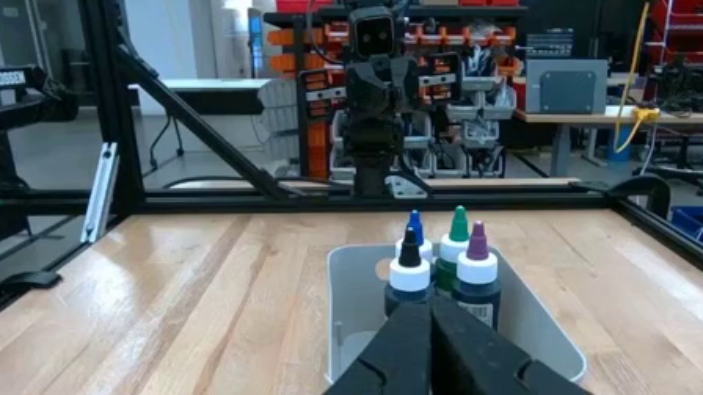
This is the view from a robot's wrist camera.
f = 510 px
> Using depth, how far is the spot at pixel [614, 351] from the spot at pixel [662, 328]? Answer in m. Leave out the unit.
0.07
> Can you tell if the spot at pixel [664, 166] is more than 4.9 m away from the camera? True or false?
False
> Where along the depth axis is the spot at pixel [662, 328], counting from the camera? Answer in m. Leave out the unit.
0.43
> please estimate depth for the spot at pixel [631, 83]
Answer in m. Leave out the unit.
2.32
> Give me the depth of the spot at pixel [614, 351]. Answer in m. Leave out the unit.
0.40
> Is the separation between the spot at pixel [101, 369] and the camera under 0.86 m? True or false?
True
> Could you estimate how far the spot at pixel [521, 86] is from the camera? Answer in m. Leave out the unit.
2.29
